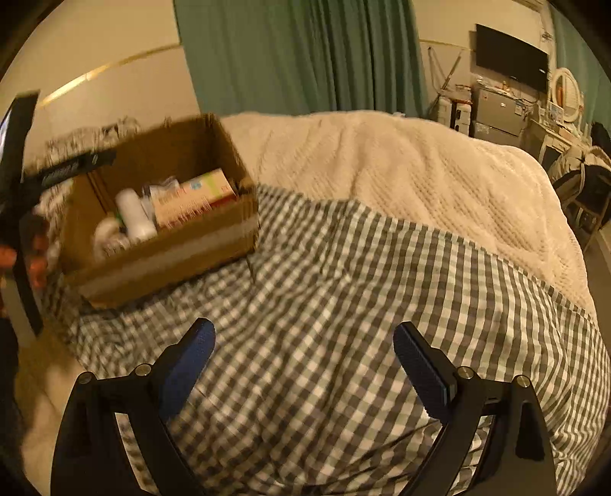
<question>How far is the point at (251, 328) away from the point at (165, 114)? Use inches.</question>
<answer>Around 43.1 in.</answer>
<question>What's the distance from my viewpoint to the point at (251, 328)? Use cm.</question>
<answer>Around 26.1 cm.</answer>
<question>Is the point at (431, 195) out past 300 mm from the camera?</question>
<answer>Yes.</answer>
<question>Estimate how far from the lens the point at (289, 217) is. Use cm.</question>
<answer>Around 39.7 cm.</answer>
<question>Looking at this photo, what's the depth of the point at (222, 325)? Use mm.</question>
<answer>Around 268 mm.</answer>
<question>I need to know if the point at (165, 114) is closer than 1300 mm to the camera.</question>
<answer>Yes.</answer>
